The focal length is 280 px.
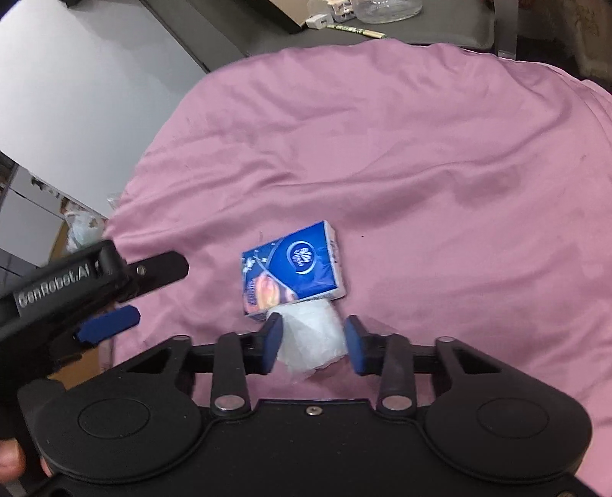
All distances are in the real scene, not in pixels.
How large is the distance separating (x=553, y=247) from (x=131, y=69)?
1.525 metres

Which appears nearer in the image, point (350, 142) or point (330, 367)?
point (330, 367)

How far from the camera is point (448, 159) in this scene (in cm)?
18.2

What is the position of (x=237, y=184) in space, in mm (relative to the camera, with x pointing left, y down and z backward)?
(75, -67, -265)

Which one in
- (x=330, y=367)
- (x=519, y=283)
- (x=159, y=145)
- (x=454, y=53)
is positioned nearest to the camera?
(x=519, y=283)

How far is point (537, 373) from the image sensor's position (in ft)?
0.369

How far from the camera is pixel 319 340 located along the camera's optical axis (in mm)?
138

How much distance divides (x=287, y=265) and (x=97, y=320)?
15.1 cm

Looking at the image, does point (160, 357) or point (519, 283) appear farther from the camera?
point (519, 283)

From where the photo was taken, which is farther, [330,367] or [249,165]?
[249,165]

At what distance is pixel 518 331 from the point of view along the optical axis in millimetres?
127

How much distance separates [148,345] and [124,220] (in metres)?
0.209

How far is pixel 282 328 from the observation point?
130 mm

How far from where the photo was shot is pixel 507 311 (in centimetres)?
13.3

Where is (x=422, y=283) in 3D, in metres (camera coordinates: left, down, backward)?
(-0.064, 0.019, -0.163)

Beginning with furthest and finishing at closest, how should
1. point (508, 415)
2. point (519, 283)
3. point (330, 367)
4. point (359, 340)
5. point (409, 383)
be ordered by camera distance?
point (330, 367) > point (519, 283) > point (359, 340) > point (409, 383) > point (508, 415)

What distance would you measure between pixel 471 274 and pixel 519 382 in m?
0.106

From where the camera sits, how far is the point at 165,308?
25.7cm

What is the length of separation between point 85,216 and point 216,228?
1337 millimetres

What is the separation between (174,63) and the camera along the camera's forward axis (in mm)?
1074

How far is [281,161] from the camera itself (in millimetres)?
252

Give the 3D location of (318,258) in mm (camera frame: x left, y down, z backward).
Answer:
(-2, 3, -183)

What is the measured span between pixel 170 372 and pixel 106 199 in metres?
1.413
